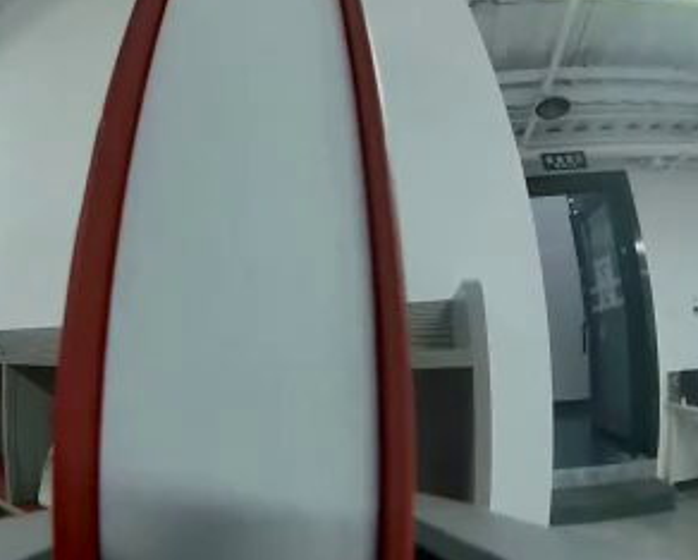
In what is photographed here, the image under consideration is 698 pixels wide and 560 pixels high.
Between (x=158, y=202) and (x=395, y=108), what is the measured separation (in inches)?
17.93

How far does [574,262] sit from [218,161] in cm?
395.7

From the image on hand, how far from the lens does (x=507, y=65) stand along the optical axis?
79.39 inches

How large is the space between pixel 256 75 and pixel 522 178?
410 millimetres

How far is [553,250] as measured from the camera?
11.141 feet

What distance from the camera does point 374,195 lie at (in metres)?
0.072

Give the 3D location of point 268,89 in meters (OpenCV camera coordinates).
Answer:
(-0.015, -0.040, 0.070)

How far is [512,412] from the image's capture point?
14.23 inches

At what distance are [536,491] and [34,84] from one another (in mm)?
1351

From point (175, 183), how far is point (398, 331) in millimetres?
49

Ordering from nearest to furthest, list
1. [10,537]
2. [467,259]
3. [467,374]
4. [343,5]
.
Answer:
1. [10,537]
2. [343,5]
3. [467,374]
4. [467,259]

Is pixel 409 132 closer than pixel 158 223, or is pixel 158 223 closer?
pixel 158 223

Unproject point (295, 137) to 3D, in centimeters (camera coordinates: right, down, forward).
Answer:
(-1.0, -2.9, 7.0)

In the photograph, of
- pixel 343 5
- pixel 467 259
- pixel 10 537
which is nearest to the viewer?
pixel 10 537

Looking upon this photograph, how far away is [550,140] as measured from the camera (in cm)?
265.2

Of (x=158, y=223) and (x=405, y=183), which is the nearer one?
(x=158, y=223)

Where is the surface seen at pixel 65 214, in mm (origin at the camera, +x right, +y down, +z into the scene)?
(-537, -137, 555)

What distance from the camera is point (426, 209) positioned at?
42.1 cm

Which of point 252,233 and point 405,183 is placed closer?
point 252,233

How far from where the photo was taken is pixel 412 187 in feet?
1.407

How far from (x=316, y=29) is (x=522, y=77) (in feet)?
7.841

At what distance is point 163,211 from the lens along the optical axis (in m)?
0.059

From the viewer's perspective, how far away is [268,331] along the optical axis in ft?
0.192
